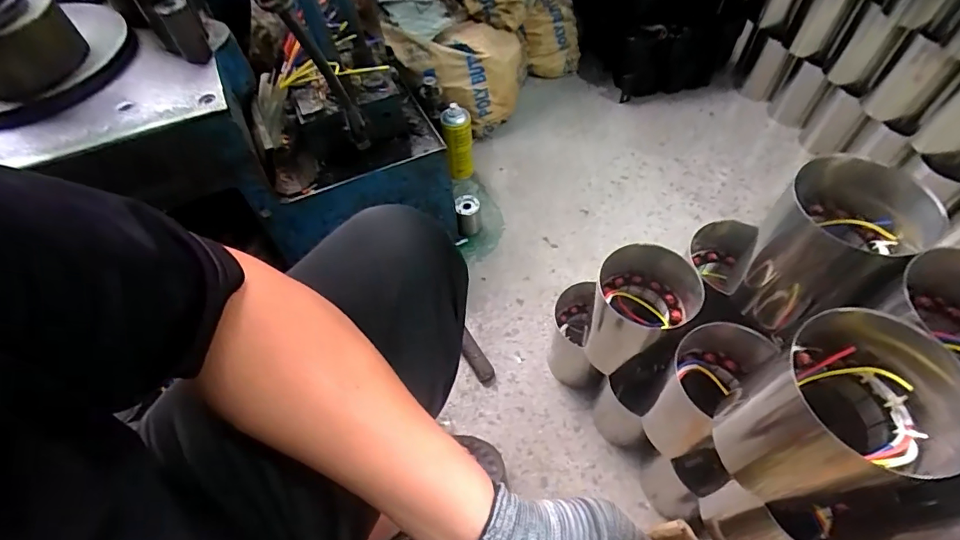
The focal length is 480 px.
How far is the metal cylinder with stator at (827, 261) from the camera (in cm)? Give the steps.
Opposite edges: (743, 314), (911, 176)
True size: about 22.8 cm
Apparent size = sqrt((911 - 743)^2 + (314 - 176)^2) = 217 px
Distance = focal length * true size / apparent size = 480 * 22.8 / 217 = 50.4 cm
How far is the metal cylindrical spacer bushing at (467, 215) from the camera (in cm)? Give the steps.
Opposite edges: (466, 194), (470, 237)
True size: about 9.0 cm
Apparent size = sqrt((470 - 466)^2 + (237 - 194)^2) = 43 px
Distance = focal length * true size / apparent size = 480 * 9.0 / 43 = 100.5 cm
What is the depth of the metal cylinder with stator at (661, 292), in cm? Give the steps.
Opposite edges: (585, 354), (700, 278)
True size: about 19.1 cm
Apparent size = sqrt((700 - 585)^2 + (354 - 278)^2) = 138 px
Distance = focal length * true size / apparent size = 480 * 19.1 / 138 = 66.4 cm
